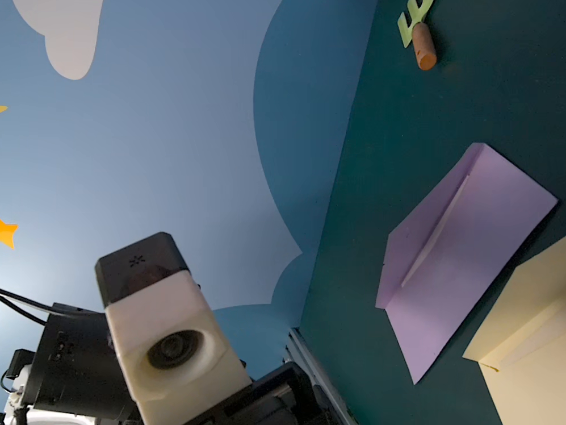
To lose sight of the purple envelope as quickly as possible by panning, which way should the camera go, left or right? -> Left
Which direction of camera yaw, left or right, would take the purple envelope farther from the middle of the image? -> Left
